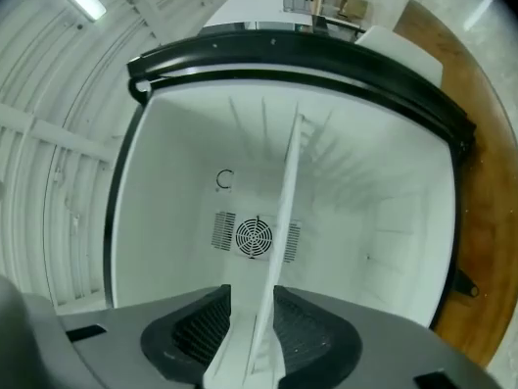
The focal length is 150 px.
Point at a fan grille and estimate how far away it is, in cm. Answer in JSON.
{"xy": [253, 237], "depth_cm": 31.2}
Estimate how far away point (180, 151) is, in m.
0.24
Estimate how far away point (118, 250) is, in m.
0.15
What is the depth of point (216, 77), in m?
0.12
